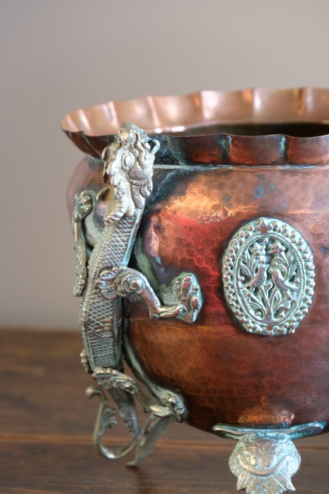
Any idea how wide the oval medallion at (269, 277) is, in mm? Tell me briefly. Answer: My estimate is 50 millimeters.
How far should the jaws open to grab the metal relief ornament at (121, 283), in mm? Tell me briefly. Answer: Something like 72 millimeters.
will need to grip the dragon head, how wide is it
(in mm) Tell me briefly. Answer: Something like 27 millimeters.
Compute the norm of the vector from the oval medallion at (269, 277) to the dragon head at (128, 172). (in mm) Tell me briefly. Answer: roughly 99 millimeters
How long is it, the dragon head, in mm? Tell me briefly. Answer: 54 millimeters.
